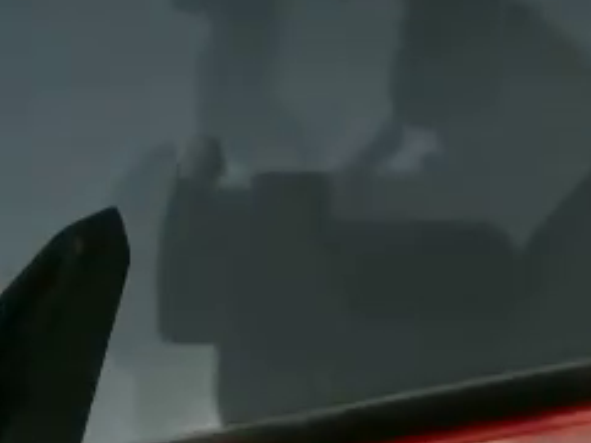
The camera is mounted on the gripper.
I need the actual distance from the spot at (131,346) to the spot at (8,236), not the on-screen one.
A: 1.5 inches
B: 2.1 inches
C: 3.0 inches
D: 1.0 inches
A: 1.5 inches
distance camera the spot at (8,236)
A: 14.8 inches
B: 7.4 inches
B: 7.4 inches
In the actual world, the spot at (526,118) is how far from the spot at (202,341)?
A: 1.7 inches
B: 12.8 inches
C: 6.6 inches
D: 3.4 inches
D: 3.4 inches
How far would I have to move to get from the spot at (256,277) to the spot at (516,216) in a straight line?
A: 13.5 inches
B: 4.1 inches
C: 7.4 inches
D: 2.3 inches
D: 2.3 inches
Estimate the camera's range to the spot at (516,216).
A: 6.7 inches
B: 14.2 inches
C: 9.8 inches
A: 6.7 inches
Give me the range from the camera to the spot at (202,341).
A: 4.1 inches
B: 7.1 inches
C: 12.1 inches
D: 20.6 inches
B: 7.1 inches
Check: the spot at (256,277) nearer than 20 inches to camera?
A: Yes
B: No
A: Yes
